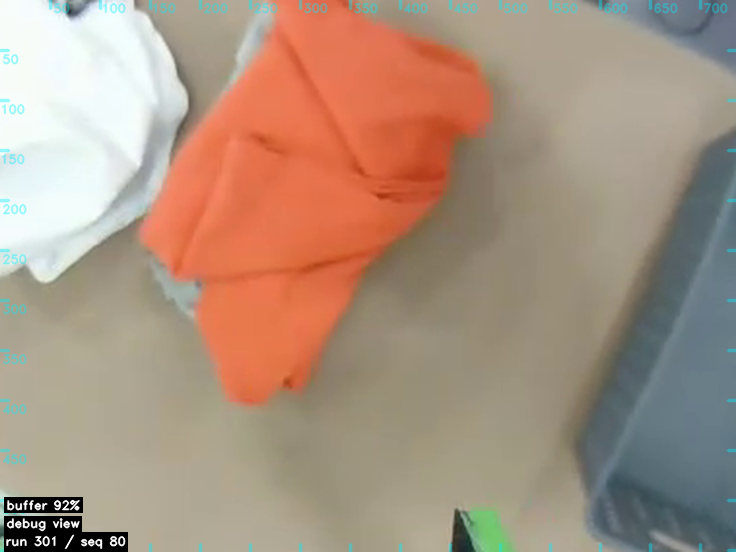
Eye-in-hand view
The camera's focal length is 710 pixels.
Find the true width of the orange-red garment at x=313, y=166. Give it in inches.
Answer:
6.3 inches
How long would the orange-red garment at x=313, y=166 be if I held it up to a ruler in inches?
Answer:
10.3 inches
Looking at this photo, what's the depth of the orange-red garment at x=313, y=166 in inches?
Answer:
17.9 inches
